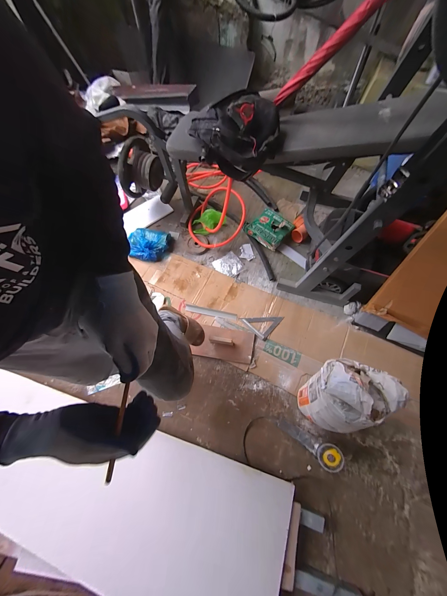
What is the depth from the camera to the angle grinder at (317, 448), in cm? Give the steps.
Opposite edges: (282, 417), (339, 471)
Real size parallel to the image plane ≈ 36.2 cm
Apparent size = √((339 - 282)² + (471 - 417)²) = 79 px
Focal length ≈ 210 px
Depth = focal length × real size / apparent size = 210 × 36.2 / 79 = 96.2 cm
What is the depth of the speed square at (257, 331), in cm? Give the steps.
Opposite edges: (239, 320), (283, 317)
Real size parallel to the image plane ≈ 25.9 cm
Apparent size = √((283 - 239)² + (320 - 317)²) = 44 px
Depth = focal length × real size / apparent size = 210 × 25.9 / 44 = 123.6 cm
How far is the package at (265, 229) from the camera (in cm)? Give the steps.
Opposite edges: (246, 223), (277, 248)
Real size parallel to the image plane ≈ 27.6 cm
Apparent size = √((277 - 246)² + (248 - 223)²) = 40 px
Depth = focal length × real size / apparent size = 210 × 27.6 / 40 = 144.9 cm
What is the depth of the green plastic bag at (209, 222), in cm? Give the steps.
Opposite edges: (195, 233), (218, 210)
Real size parallel to the image plane ≈ 22.7 cm
Apparent size = √((218 - 195)² + (233 - 210)²) = 33 px
Depth = focal length × real size / apparent size = 210 × 22.7 / 33 = 144.5 cm
